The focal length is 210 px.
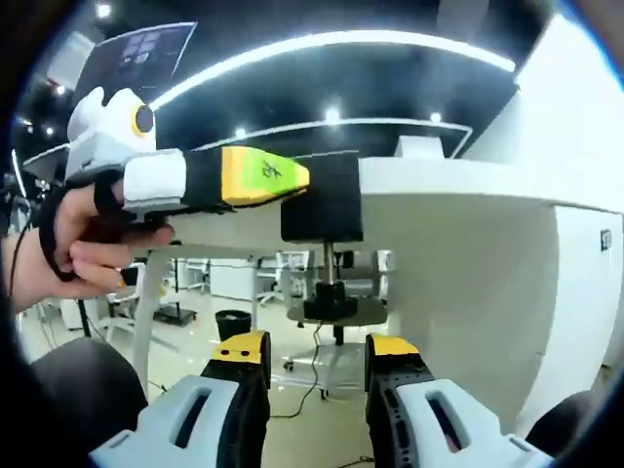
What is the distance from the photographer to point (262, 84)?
2177mm

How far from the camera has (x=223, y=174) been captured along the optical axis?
8.0 centimetres

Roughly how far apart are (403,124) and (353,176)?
3.592m

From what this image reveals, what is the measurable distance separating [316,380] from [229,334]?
24.69 inches

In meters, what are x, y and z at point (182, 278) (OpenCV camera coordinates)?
(-2.423, 0.778, 2.948)

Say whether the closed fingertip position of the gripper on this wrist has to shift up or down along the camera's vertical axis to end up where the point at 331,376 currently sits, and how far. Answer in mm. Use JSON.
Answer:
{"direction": "down", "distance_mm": 719}

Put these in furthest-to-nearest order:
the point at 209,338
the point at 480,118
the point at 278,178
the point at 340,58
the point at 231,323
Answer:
the point at 480,118
the point at 340,58
the point at 209,338
the point at 231,323
the point at 278,178

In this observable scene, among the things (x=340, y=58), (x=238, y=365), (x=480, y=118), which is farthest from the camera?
(x=480, y=118)

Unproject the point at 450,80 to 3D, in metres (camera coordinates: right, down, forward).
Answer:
(1.791, -2.125, 1.806)

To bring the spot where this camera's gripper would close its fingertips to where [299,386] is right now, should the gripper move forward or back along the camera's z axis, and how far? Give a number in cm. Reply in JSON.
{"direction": "forward", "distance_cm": 71.9}

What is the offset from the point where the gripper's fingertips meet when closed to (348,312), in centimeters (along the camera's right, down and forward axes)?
(0.7, -0.2, 0.3)

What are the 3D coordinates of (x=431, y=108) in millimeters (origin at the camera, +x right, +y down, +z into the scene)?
(1753, -1997, 2485)

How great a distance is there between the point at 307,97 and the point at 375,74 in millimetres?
1033

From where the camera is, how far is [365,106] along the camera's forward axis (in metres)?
2.671

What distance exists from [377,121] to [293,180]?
3.351 m

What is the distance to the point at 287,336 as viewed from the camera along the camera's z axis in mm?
1566

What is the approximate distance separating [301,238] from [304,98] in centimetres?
313.8

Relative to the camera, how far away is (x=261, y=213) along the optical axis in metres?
0.153

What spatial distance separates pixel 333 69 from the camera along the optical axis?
1.994 metres

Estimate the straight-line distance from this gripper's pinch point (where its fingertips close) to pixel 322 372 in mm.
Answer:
1100

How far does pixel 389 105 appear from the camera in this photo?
259.1 centimetres

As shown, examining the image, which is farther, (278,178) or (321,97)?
(321,97)

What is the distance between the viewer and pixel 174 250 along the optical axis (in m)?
0.442

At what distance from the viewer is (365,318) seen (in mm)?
877

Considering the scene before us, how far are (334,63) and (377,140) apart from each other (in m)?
1.826

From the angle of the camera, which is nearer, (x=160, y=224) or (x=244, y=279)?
(x=160, y=224)

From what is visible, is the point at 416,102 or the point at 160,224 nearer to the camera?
the point at 160,224
